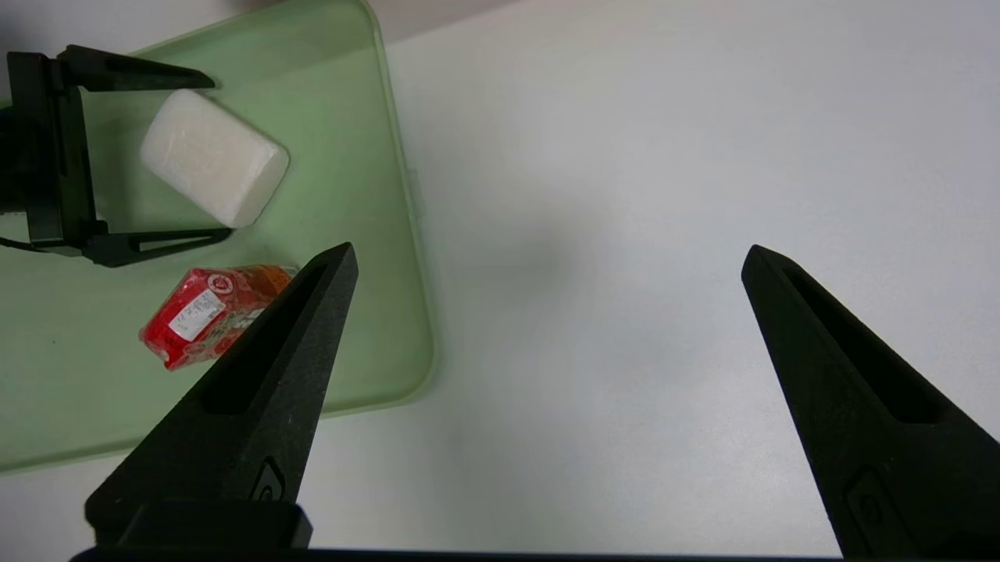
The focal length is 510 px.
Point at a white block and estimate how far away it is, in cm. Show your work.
Position in the image: (216, 161)
Endpoints: (153, 120), (270, 197)
Size in the image = √((270 - 153)² + (197 - 120)²) = 140 px
Actual size ≈ 9.0 cm
Distance = focal length · actual size / size in the image = 510 · 9.0 / 140 = 32.8 cm
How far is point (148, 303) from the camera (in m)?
0.35
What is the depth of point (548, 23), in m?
0.31
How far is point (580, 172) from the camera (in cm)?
30.1
